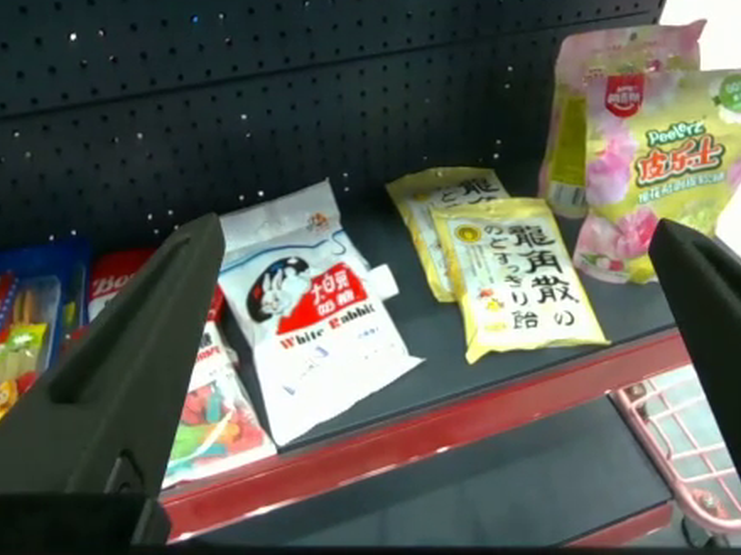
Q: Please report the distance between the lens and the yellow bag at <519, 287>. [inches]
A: 20.8
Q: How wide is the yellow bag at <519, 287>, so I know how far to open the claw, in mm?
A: 122
